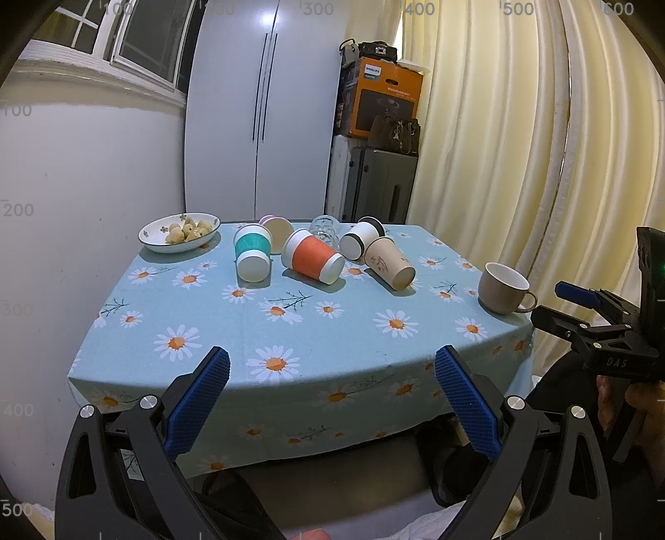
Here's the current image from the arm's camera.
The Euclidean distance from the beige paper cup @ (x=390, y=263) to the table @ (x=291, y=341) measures 222 mm.
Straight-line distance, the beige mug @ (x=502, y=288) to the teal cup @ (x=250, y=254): 431 mm.
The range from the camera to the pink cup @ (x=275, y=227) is 496 mm.
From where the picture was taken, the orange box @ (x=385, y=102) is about 1281 mm away.
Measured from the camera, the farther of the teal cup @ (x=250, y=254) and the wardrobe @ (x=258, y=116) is the wardrobe.
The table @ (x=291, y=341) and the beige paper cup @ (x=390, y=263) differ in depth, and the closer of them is the table.
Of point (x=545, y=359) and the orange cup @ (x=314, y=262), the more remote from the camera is point (x=545, y=359).
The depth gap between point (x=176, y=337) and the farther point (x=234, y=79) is 903 mm.
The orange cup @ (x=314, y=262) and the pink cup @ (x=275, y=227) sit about 137 mm from each other.
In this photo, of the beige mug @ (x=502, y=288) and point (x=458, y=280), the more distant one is point (x=458, y=280).
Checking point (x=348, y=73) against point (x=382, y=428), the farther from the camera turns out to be point (x=348, y=73).
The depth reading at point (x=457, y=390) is 88 mm.
